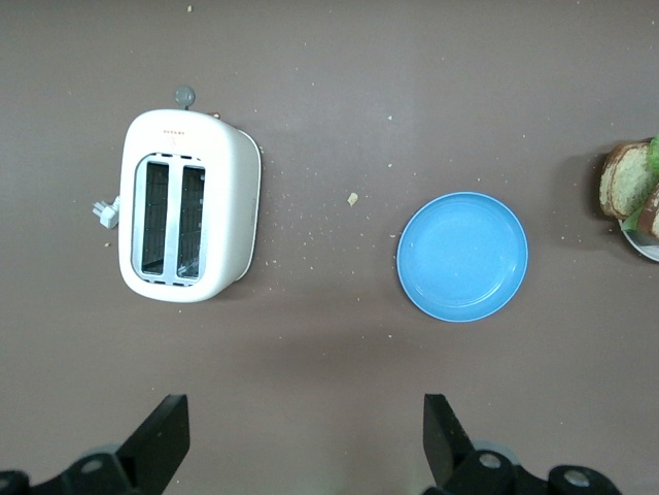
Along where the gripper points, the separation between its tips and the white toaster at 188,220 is 32.2 cm.
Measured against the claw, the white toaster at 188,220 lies left.
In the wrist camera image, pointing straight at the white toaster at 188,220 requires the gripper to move up.
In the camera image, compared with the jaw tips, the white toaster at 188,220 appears higher.
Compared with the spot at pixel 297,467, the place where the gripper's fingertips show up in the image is higher.
